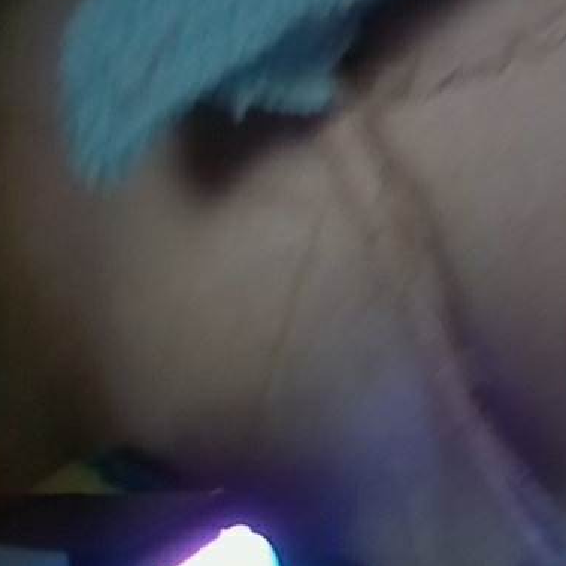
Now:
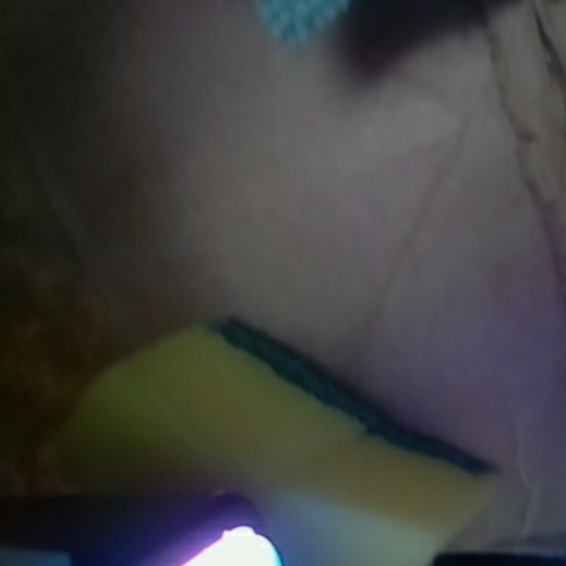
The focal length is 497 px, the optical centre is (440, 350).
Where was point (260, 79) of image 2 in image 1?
[116, 205]
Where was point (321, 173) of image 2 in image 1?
[184, 287]
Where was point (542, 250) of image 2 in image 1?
[406, 338]
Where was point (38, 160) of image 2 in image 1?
out of view
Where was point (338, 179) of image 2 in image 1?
[200, 291]
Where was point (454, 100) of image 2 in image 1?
[301, 207]
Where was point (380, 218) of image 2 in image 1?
[245, 324]
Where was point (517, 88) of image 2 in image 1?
[358, 191]
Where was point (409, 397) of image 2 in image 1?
[300, 493]
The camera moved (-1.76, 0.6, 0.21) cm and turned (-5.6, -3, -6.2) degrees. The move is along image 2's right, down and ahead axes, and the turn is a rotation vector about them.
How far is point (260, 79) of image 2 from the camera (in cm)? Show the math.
Match in image 1: (116, 205)
Lens distortion: too large to triangulate
Depth by eye ~ 7.7 cm
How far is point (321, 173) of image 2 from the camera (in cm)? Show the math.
Match in image 1: (184, 287)
Lens distortion: small
Without the rotation = (184, 287) rotated by (5.6, 3, 6.2) degrees = (222, 213)
Parallax in x = 222 - 321 = -99 px
Pixels from centre = 222 - 440 = -218 px
Depth = (focal length * move right - pixels from centre * move ahead) / parallax = (497 * (-1.76) - (-218) * 0.21) / (-99) = (-874.72 - (-45.78)) / (-99) = -828.94 / (-99) = 8.4 cm
